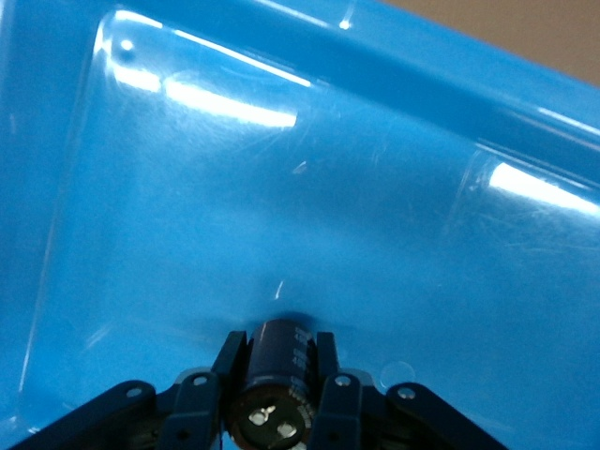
Please compute the straight-line distance between the capacitor at (x=281, y=375) and point (x=219, y=372). Use centimetres.
=> About 2.7 centimetres apart.
Need the camera-distance difference: point (x=219, y=372) minus point (x=356, y=405). Use centimetres.
=> It's 2.3 centimetres farther away.
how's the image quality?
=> a bit soft and grainy, with bright glare
I'm wondering how far point (x=356, y=405) is from point (x=252, y=369). Use centimetres.
=> 3.6 centimetres
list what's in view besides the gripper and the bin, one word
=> capacitor
What depth would a depth sensor at the camera report for the capacitor at (x=281, y=375)? Use centimetres.
=> Around 11.1 centimetres.
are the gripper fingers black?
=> Yes, both fingers are black.
